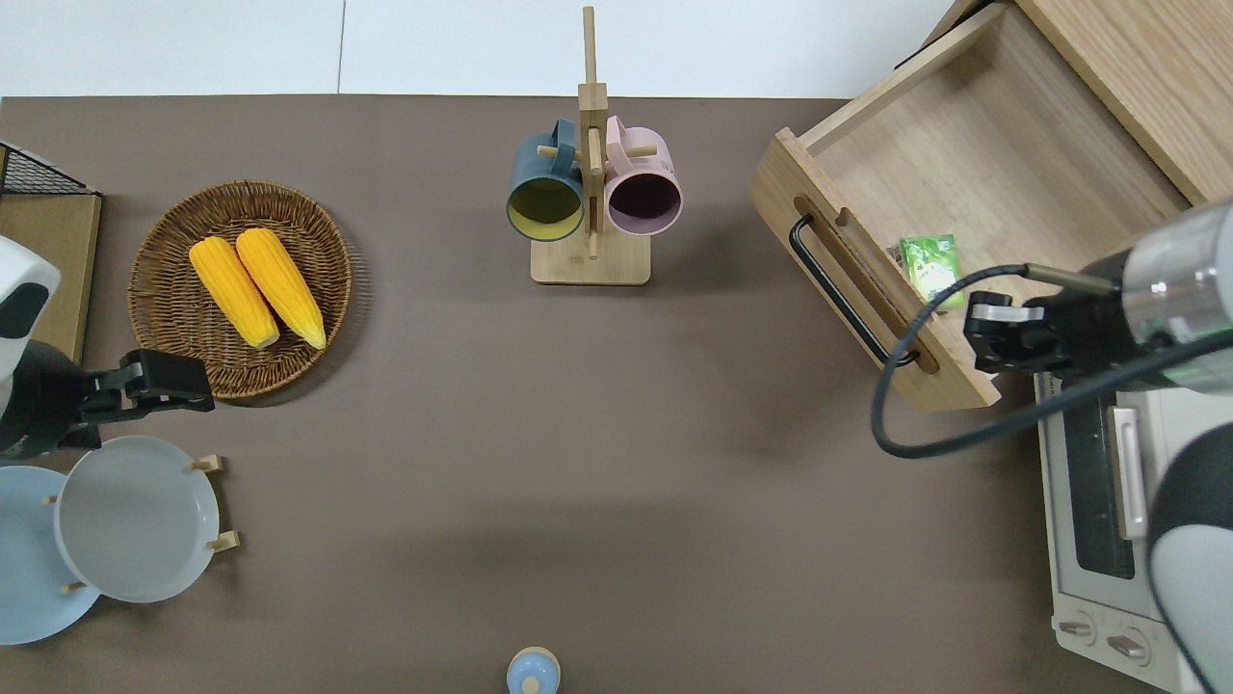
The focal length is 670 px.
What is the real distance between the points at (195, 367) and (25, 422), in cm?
11.0
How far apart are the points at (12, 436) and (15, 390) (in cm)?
2.6
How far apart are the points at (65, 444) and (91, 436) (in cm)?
2.8
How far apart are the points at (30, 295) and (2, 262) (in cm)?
2.0
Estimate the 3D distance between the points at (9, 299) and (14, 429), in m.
0.080
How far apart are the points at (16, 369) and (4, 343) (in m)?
0.032
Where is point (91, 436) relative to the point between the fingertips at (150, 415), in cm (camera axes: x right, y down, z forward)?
-3.9, 1.5, -0.9
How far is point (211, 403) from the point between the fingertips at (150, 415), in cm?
4.8
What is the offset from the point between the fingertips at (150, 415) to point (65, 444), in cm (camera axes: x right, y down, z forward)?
-3.6, 1.7, -3.6
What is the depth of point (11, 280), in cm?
34.0
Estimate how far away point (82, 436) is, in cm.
50.2
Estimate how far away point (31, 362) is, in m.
0.377
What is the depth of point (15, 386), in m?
0.365
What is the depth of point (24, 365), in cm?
37.1
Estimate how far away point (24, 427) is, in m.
0.374
